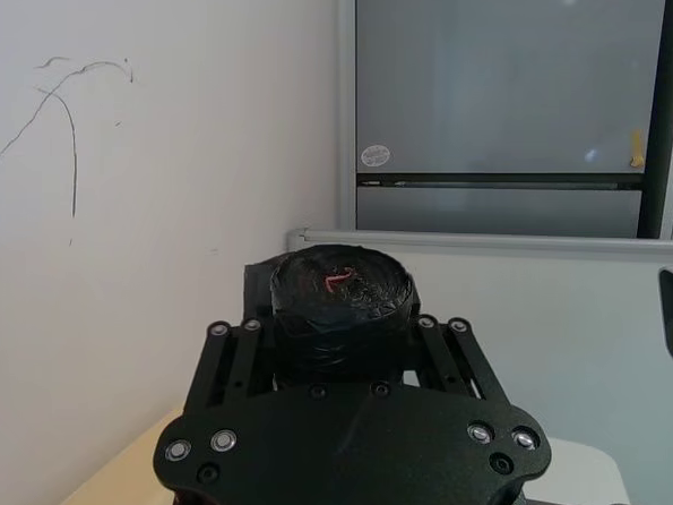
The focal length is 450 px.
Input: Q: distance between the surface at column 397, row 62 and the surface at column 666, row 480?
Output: 91.6cm.
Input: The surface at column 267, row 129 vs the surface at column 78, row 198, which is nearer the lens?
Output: The surface at column 78, row 198.
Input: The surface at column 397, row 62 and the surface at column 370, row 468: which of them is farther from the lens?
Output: The surface at column 397, row 62.
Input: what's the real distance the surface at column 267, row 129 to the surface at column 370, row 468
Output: 66.0cm.
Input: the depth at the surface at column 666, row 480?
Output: 71.5cm.
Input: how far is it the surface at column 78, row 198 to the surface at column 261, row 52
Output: 39.2cm.
